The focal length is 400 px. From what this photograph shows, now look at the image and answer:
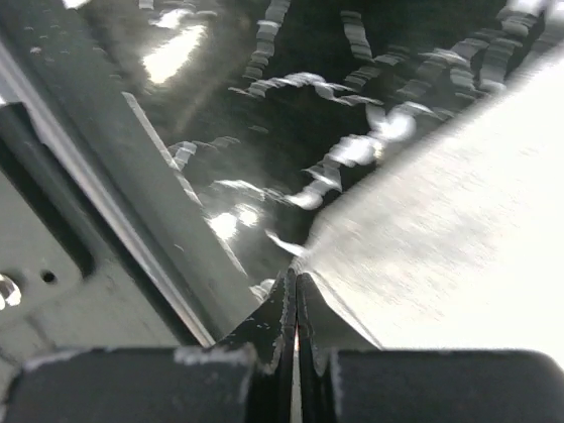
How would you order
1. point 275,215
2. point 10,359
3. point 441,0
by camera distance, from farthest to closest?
point 10,359, point 275,215, point 441,0

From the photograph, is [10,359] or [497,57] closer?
[497,57]

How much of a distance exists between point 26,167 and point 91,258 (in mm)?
45

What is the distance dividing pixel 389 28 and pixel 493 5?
3.4cm

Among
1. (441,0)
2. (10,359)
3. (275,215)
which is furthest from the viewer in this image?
(10,359)

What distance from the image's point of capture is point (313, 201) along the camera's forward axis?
0.155 m

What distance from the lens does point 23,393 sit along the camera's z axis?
0.032 meters

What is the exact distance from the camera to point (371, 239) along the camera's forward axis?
0.157 metres

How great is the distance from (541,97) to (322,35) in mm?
79

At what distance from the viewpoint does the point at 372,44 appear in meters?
0.135

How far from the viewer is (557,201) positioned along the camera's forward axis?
14.4cm

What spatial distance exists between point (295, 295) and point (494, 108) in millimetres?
96

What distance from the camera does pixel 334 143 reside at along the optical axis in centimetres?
14.7

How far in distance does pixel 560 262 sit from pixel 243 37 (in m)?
0.149

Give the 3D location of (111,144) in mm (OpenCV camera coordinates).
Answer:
(-69, -27, 164)

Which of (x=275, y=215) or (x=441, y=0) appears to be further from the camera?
(x=275, y=215)

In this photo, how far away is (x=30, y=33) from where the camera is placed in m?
0.152

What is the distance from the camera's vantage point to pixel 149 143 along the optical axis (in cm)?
15.6

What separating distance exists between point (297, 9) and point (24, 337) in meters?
0.188

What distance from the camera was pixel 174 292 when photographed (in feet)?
0.596

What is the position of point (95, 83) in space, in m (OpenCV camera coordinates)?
(-0.069, -0.047, 0.151)

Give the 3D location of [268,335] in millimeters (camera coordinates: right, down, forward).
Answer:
(-3, 27, 85)

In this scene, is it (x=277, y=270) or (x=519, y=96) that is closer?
(x=519, y=96)
